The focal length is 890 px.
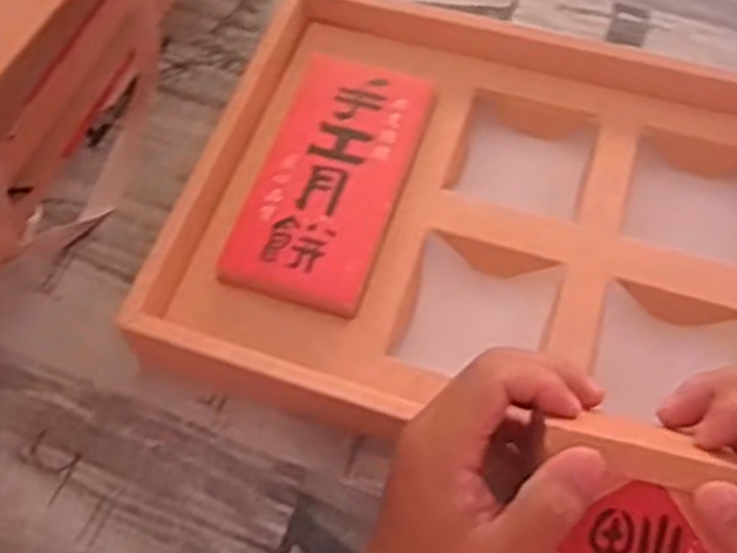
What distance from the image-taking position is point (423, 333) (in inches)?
21.11

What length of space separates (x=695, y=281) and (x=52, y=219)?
16.28 inches

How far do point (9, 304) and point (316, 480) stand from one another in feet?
0.746

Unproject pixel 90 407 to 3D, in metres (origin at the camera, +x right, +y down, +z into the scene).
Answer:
(-0.164, 0.075, 0.535)

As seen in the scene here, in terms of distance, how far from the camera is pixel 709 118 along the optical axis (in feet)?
1.841

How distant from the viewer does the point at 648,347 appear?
0.539m

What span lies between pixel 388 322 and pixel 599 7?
32.7 cm

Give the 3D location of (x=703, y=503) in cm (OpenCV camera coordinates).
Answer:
(13.3, 8.8, 36.1)

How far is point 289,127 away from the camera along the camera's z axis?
22.11 inches

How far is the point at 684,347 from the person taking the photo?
0.531 meters

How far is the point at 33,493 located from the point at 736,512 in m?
0.369

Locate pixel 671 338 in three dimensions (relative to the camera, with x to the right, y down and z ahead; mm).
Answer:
(182, 35, 534)

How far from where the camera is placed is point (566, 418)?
0.382 metres

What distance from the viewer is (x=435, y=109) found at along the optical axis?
0.575 meters

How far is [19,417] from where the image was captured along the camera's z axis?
0.534m

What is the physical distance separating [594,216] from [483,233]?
0.229 feet

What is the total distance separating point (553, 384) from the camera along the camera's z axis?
38.6 centimetres

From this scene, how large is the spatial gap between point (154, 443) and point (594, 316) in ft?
0.868
